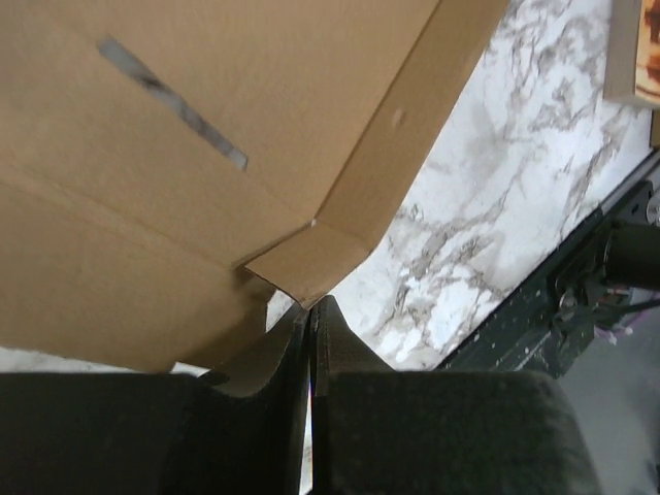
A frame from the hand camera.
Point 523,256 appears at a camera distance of 34 cm.
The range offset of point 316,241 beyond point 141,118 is 4 cm.
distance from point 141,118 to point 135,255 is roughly 4 cm
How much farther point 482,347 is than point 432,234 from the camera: 5 cm.
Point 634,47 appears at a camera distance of 35 cm.
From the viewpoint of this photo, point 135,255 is 11 cm away.
